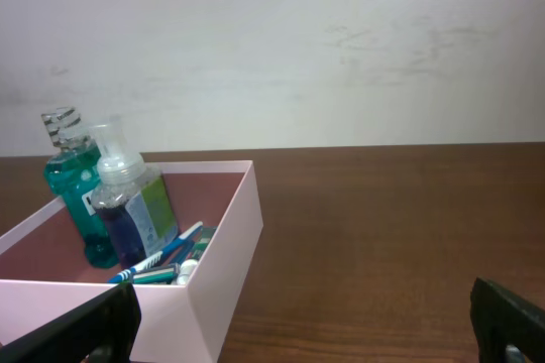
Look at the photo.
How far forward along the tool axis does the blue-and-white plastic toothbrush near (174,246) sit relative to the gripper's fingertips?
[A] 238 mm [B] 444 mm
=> A
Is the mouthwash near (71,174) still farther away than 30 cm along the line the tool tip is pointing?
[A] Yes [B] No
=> B
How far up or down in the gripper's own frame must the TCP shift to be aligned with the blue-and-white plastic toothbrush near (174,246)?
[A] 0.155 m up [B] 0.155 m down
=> B
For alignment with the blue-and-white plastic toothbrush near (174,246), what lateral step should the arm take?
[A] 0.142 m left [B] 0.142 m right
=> A
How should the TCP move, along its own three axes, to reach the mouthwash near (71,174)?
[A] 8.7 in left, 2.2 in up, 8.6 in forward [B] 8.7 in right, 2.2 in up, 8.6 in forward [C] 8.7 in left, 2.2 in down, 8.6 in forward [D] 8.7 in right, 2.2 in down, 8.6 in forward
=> C
